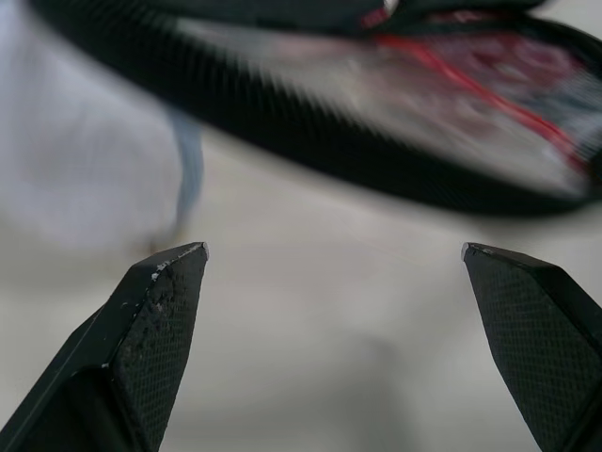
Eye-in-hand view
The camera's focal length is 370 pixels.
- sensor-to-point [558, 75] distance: 7.9 inches.
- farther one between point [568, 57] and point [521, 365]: Point [568, 57].
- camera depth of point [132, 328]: 2.4 inches.
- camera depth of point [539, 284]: 2.8 inches.
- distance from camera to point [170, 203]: 6.2 inches.
